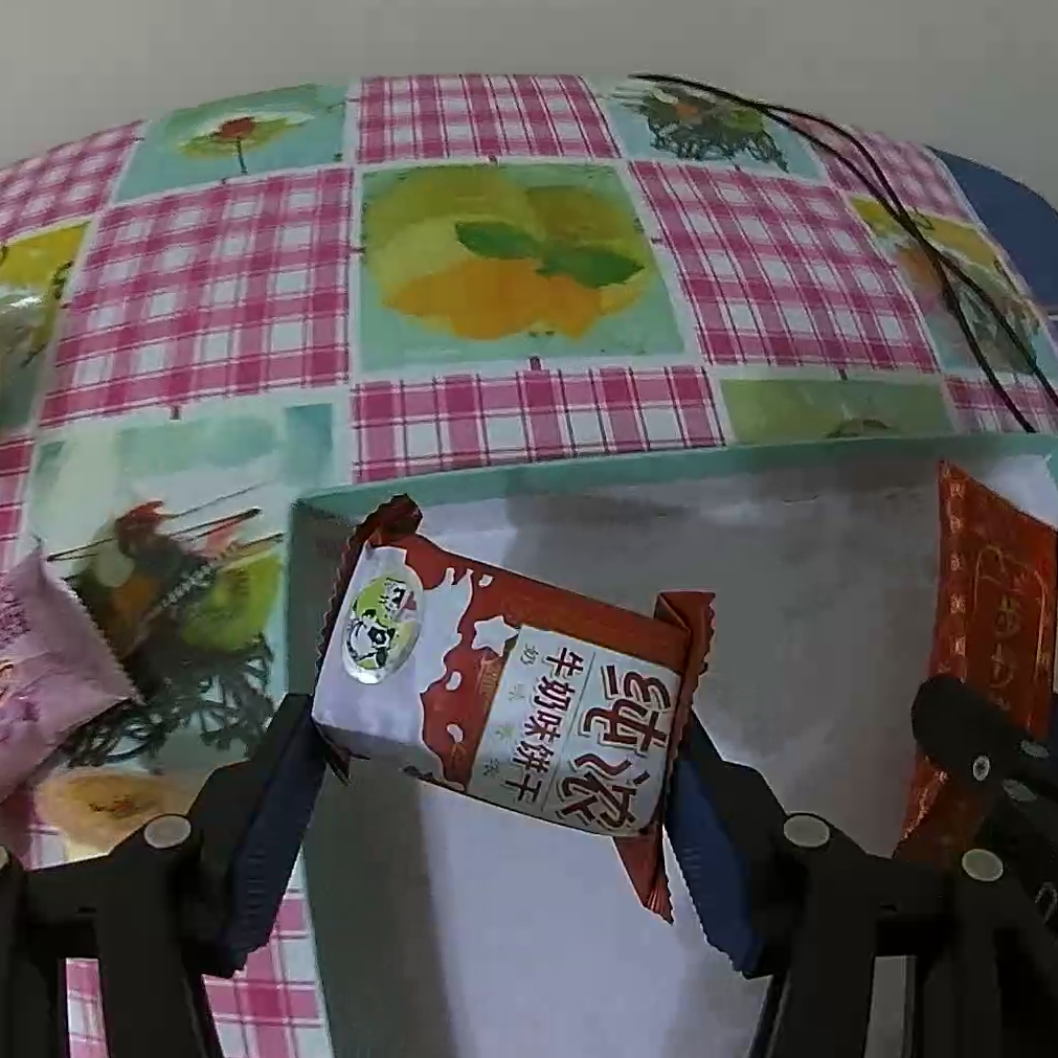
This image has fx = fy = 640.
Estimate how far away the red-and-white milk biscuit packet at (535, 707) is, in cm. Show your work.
True size ≈ 6.3 cm
Edges: (325, 639), (674, 752)
Apparent size = √((674 - 325)² + (752 - 639)²) = 367 px
Depth = focal length · true size / apparent size = 640 · 6.3 / 367 = 11.0 cm
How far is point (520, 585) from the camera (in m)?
0.109
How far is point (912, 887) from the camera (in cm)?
6.2
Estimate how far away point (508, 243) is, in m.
0.231
